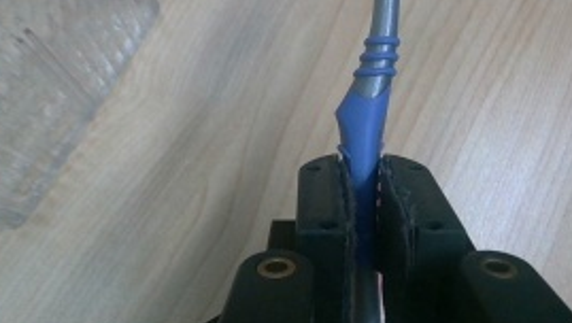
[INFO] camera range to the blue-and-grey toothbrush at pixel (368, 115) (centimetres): 10.4
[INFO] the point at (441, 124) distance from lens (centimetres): 17.3
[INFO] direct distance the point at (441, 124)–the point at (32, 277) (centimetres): 15.2
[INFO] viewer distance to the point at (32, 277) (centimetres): 15.6
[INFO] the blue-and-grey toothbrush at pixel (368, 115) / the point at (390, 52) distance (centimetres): 1.6
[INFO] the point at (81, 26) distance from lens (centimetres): 14.1
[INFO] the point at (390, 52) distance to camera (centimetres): 10.5
